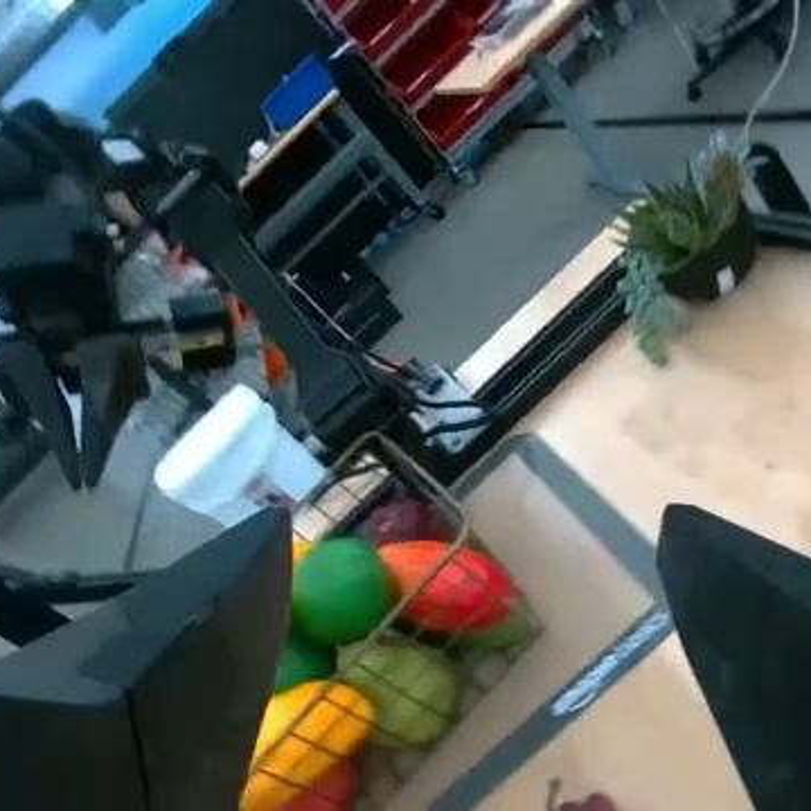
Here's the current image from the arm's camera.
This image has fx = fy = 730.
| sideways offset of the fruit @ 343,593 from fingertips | left by 5 cm |
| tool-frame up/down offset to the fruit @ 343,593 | down by 22 cm |
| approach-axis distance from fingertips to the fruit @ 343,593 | 30 cm |
